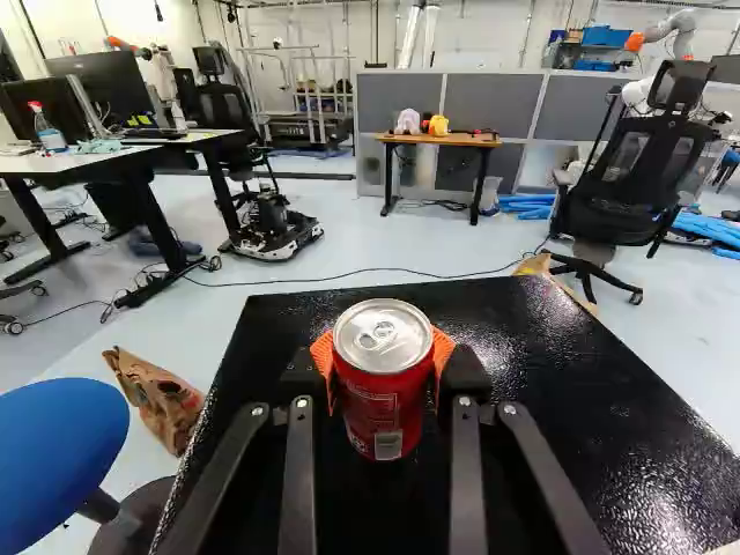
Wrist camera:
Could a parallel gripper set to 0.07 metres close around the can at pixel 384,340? Yes
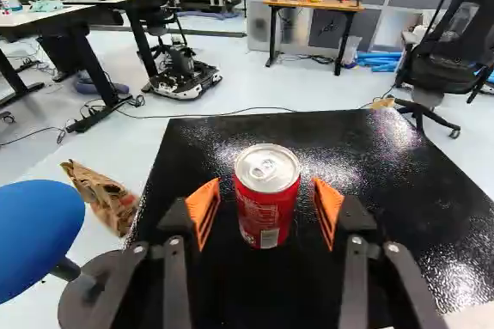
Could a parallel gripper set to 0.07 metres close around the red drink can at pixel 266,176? Yes
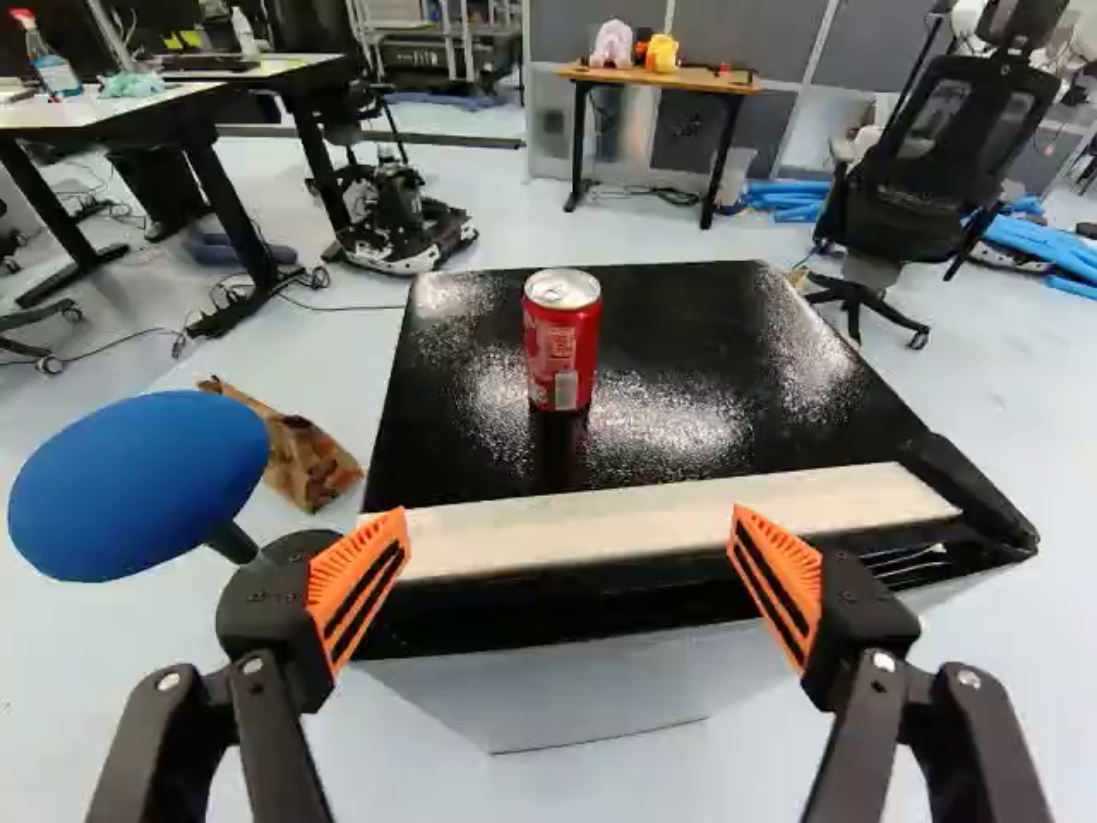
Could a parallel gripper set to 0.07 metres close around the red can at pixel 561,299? Yes
